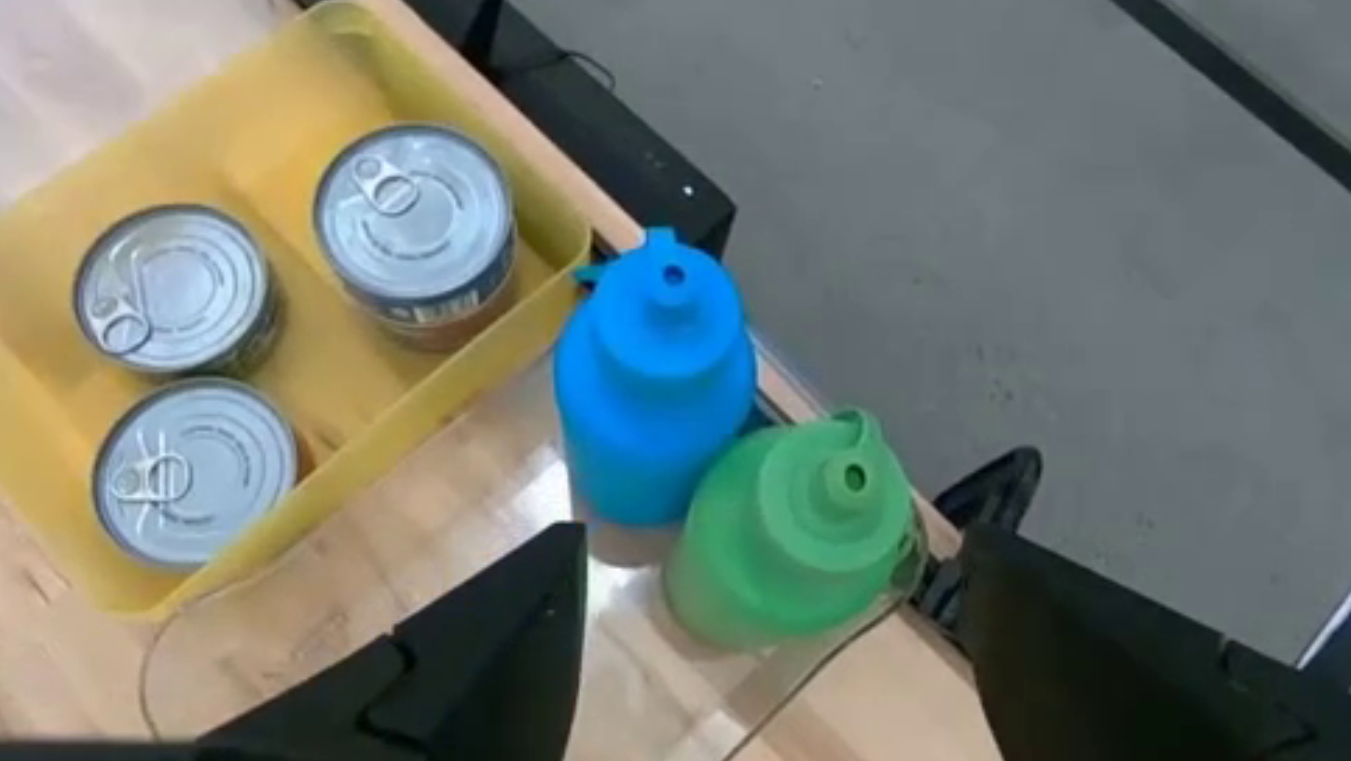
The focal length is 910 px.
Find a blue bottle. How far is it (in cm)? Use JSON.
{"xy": [647, 401], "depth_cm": 30.2}
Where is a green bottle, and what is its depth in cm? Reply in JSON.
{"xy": [778, 546], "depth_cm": 26.8}
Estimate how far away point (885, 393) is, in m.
1.40
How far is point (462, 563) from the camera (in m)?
0.43
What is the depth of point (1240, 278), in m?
1.52
